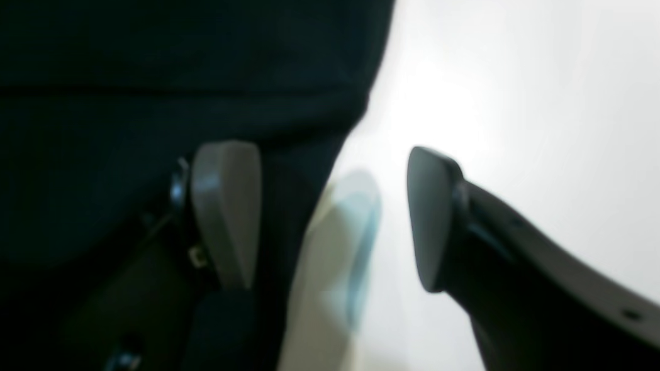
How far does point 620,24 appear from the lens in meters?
0.15

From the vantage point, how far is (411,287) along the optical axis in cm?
12.6

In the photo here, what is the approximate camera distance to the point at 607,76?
0.485 ft

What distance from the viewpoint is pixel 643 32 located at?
15.2 cm

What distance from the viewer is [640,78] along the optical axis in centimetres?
15.1

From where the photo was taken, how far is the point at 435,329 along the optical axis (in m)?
0.13

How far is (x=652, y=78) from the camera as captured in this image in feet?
0.50

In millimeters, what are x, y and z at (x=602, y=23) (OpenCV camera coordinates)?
(117, -69, 148)

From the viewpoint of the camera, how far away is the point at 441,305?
0.13 m

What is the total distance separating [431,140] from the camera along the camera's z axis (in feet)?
0.43
